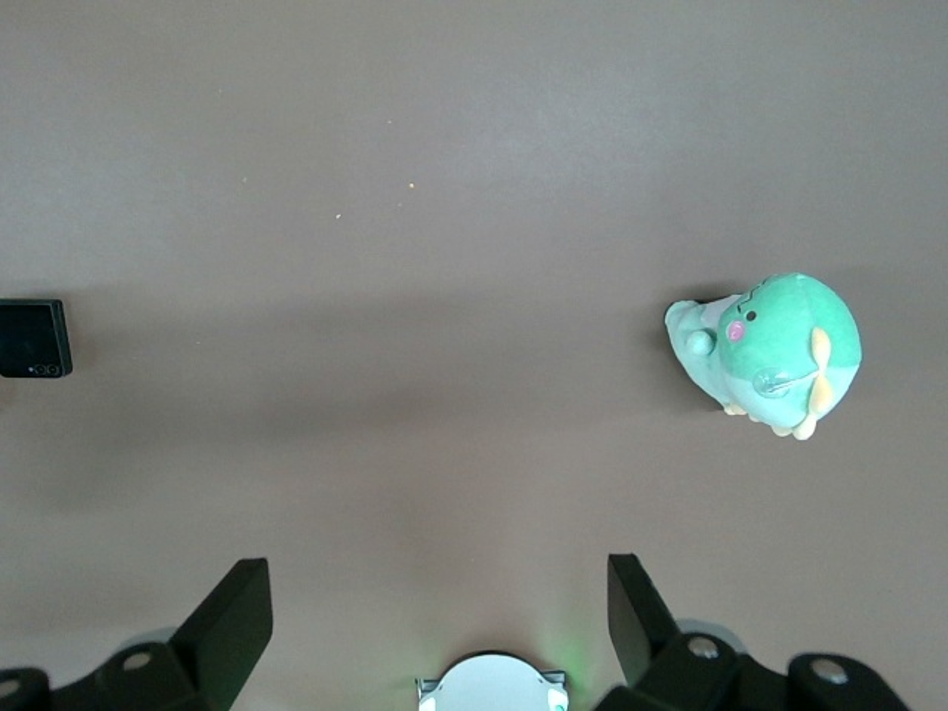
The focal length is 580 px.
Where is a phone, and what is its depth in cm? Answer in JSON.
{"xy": [33, 338], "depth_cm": 59.9}
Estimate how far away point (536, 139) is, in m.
0.556
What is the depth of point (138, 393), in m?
0.628
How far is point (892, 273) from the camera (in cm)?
58.4
